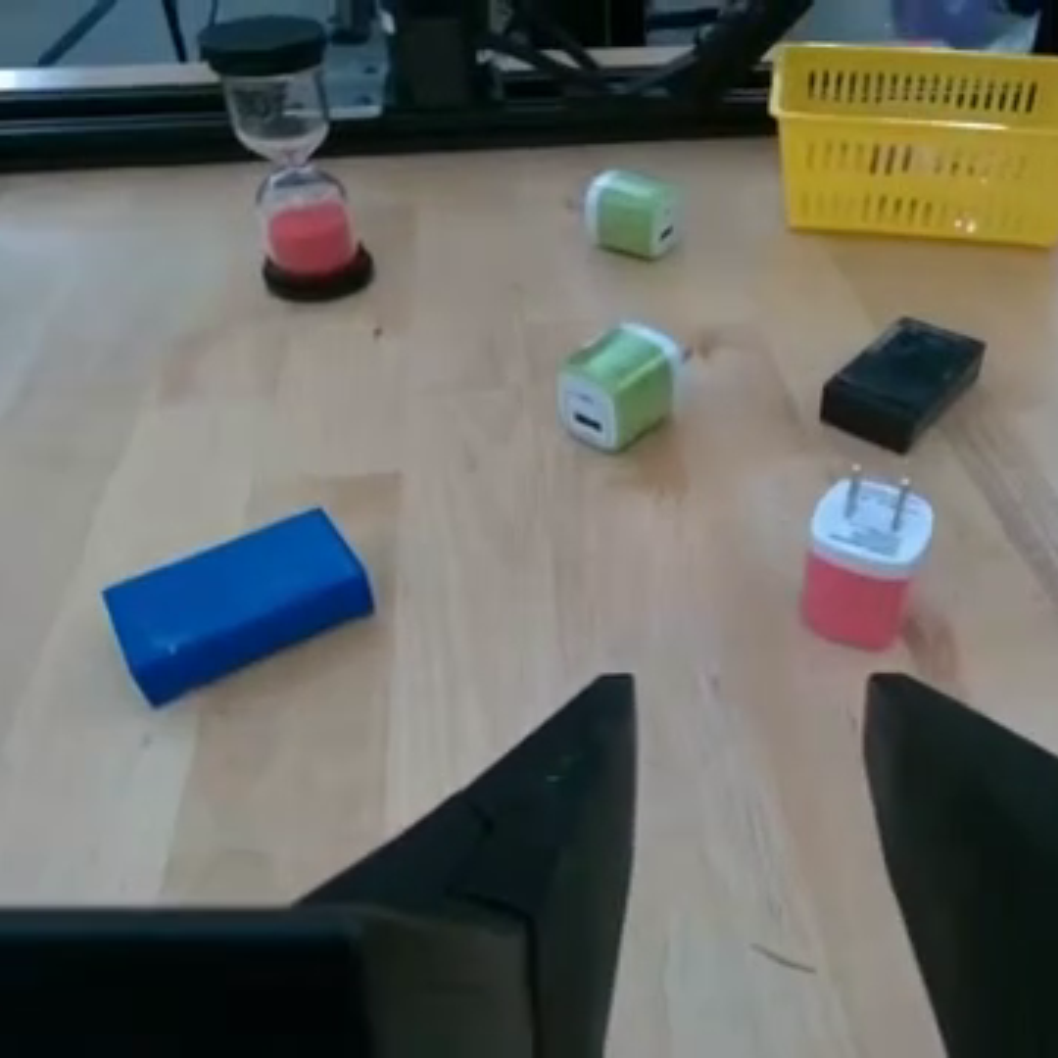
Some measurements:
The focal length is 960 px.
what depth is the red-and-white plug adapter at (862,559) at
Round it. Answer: 24 centimeters
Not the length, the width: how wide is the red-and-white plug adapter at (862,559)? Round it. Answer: 3 centimeters
